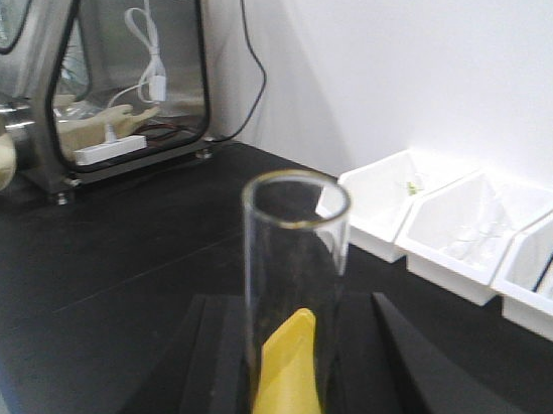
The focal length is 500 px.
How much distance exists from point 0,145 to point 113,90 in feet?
0.874

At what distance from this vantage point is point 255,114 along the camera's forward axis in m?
1.328

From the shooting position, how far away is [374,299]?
4.28 inches

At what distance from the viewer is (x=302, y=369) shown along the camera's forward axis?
99 millimetres

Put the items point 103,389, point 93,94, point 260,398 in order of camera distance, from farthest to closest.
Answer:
point 93,94
point 103,389
point 260,398

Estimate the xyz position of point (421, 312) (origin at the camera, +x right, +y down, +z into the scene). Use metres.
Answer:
(0.205, 0.150, 0.704)

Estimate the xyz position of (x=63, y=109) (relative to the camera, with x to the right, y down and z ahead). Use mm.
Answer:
(-482, -222, 1140)

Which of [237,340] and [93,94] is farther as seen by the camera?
[93,94]

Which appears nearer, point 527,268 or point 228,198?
point 527,268

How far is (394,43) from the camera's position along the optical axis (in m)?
0.929

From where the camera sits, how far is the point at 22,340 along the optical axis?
2.265ft

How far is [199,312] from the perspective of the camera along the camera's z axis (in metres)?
0.110

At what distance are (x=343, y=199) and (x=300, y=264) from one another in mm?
15

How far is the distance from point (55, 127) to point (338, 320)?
1.038 meters

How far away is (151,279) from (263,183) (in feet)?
2.450

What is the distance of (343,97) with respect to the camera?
3.505 feet

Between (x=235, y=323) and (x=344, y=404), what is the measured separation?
0.033 meters

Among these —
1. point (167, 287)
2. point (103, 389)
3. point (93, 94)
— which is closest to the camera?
point (103, 389)

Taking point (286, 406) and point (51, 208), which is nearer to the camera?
point (286, 406)

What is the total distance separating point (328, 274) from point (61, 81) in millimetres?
1130

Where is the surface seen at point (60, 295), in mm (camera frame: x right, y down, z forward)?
(-331, 136, 778)

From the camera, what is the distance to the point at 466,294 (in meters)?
0.720

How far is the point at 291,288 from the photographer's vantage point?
95 millimetres
